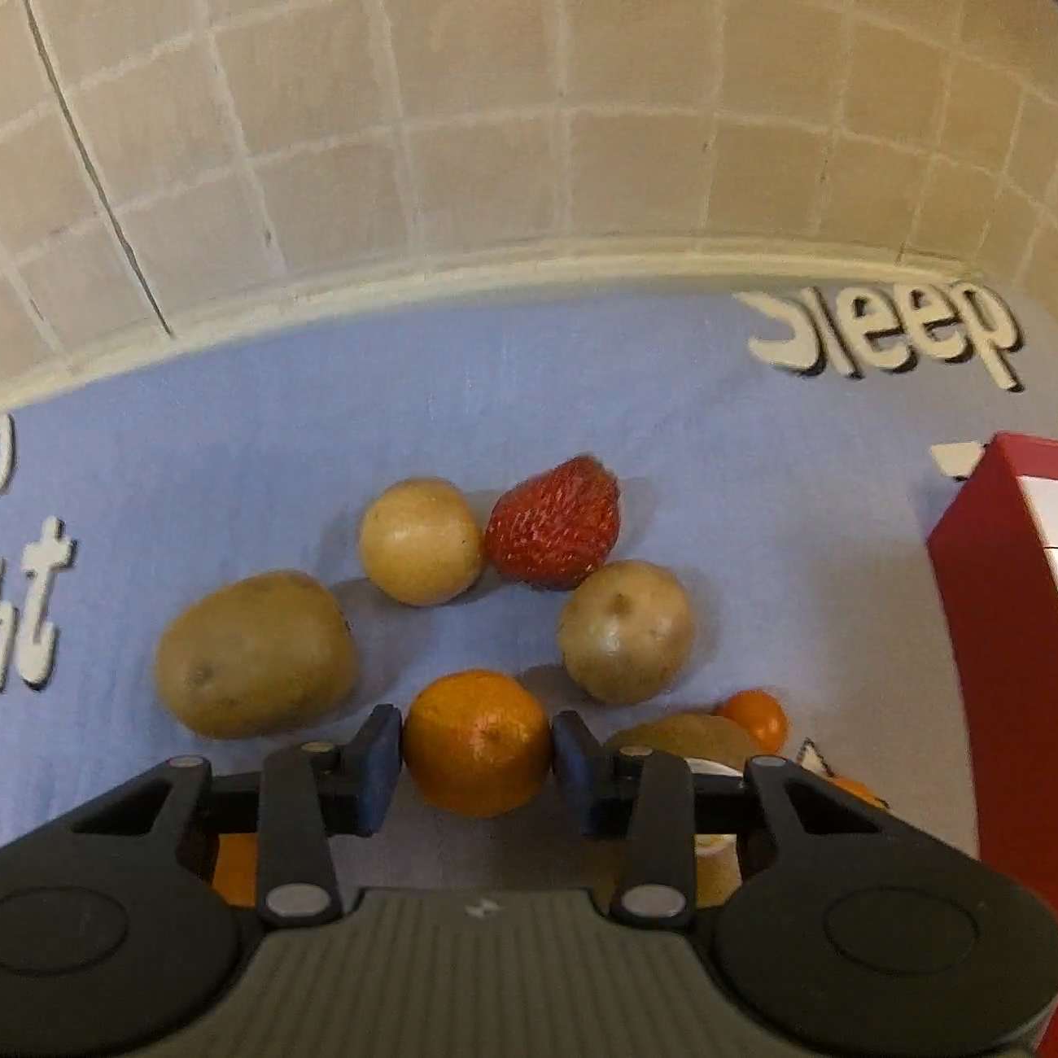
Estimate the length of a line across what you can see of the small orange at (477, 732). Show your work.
Actual size ~ 3.2 cm
Edges: (477, 670), (477, 817)
Apparent size = 817 - 670 = 147 px
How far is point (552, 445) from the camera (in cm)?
23.9
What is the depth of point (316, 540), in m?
0.227
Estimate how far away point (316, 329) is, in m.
0.284
